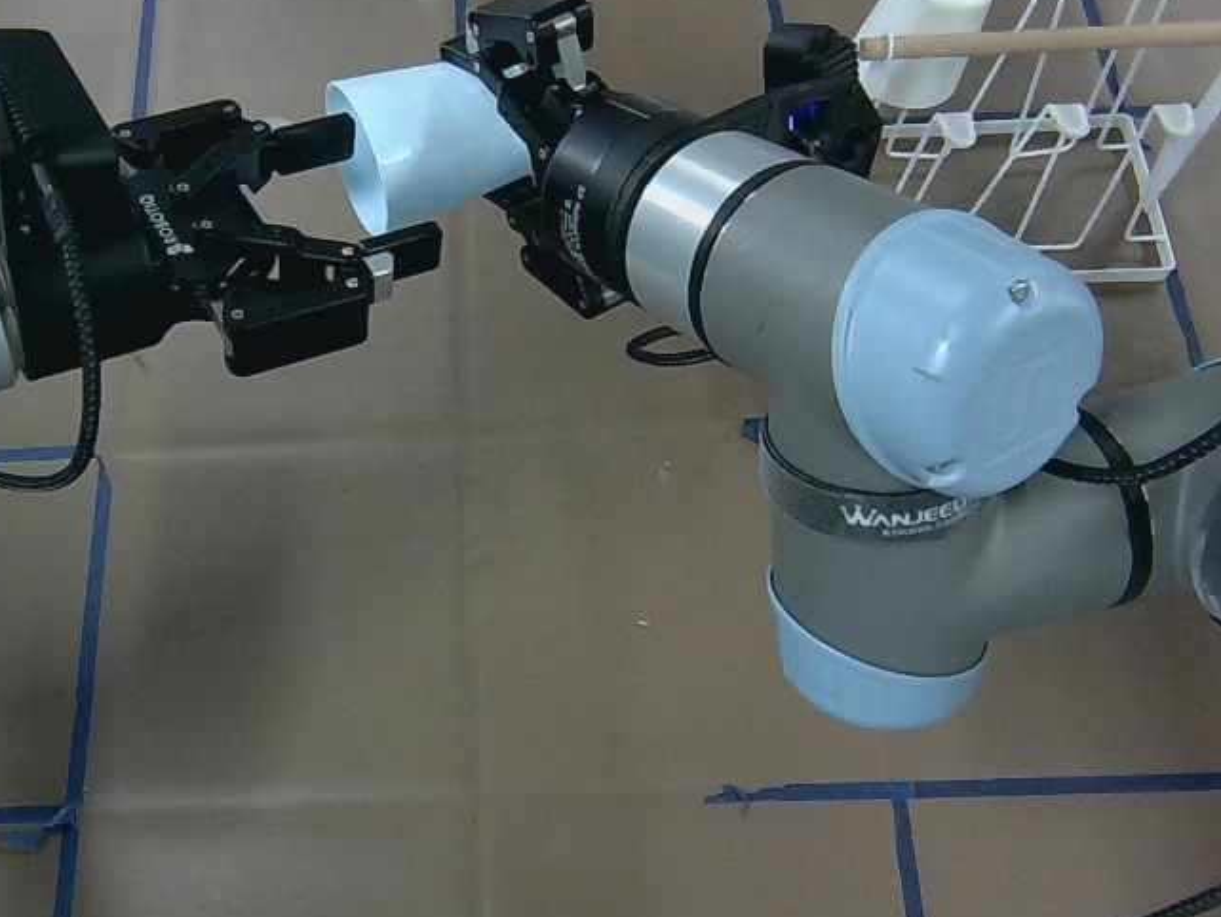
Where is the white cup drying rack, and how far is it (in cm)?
(1138, 177), 92.6 cm
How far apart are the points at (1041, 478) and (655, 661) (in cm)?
39.1
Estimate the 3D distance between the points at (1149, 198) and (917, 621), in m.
0.624
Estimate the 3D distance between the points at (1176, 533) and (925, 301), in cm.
15.1
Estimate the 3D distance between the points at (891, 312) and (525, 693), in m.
0.473
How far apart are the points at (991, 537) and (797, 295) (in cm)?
11.3
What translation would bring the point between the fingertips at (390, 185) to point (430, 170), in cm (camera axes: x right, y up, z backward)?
1.7, 0.8, -0.7
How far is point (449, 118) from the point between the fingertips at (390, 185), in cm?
4.0
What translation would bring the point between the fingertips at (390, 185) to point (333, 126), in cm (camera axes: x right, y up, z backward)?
-2.7, 3.1, -2.0
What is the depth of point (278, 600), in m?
0.842
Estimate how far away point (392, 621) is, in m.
0.836
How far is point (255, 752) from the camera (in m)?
0.802
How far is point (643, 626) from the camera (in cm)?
82.7
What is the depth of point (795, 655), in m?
0.487
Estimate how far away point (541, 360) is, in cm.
90.5
